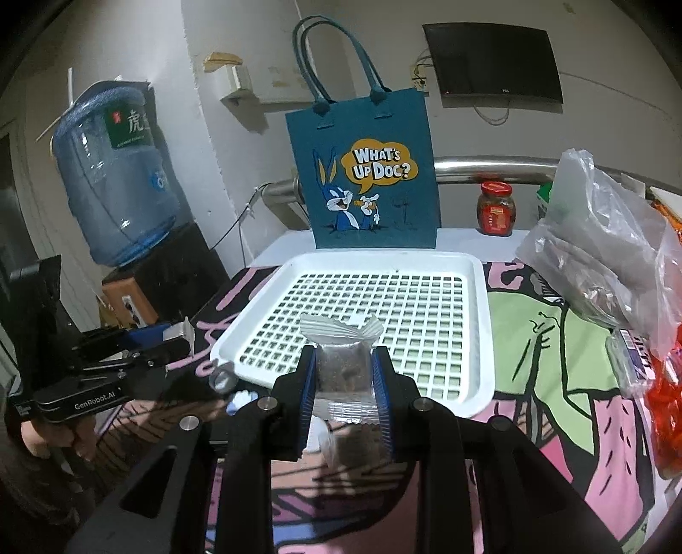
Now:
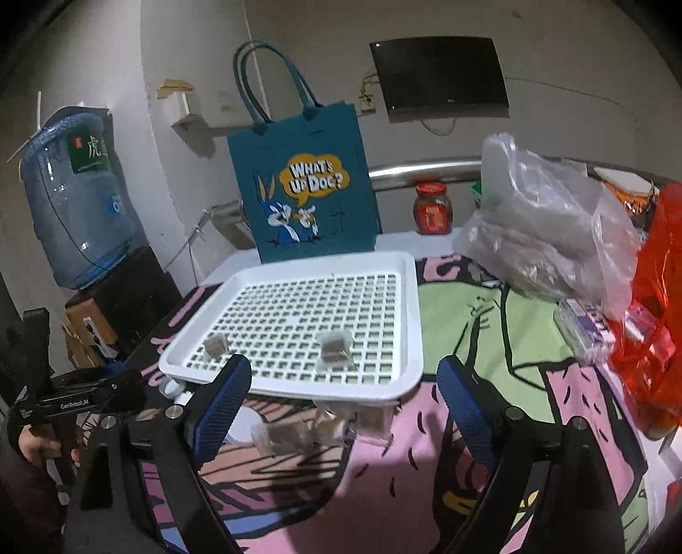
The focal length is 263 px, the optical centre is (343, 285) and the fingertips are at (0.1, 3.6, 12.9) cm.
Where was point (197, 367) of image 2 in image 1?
[251, 362]
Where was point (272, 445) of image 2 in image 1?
[339, 453]
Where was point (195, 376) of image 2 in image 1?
[248, 373]
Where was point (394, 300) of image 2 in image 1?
[461, 307]
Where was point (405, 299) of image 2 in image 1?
[476, 309]
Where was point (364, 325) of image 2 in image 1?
[432, 332]
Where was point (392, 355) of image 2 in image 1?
[461, 368]
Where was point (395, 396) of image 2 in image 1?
[471, 415]
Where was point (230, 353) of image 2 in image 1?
[289, 349]
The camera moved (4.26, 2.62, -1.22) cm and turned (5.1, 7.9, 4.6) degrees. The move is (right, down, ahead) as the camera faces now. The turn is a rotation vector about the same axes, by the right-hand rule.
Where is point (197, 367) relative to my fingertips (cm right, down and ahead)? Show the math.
Same point in image 1: (251, 362)
Lens distortion: too large to triangulate
Depth ≈ 28.8 cm
Right of the camera ≈ -18.7 cm
Down from the camera ≈ 10.5 cm
From the fingertips = (right, down, depth) - fingertips = (-18.7, 10.5, 28.8) - (0.1, 3.6, 12.9) = (-18.8, 6.9, 15.9) cm
Would closing now pinch that exact spot? no
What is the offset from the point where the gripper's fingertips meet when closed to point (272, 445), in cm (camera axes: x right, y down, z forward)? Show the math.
Same point in image 1: (339, 453)
Lens distortion: too large to triangulate
Depth ≈ 17.7 cm
Right of the camera ≈ -5.7 cm
Down from the camera ≈ 12.8 cm
From the fingertips = (right, down, depth) - fingertips = (-5.7, 12.8, 17.7) - (0.1, 3.6, 12.9) = (-5.8, 9.2, 4.8) cm
Would closing now pinch that exact spot? no
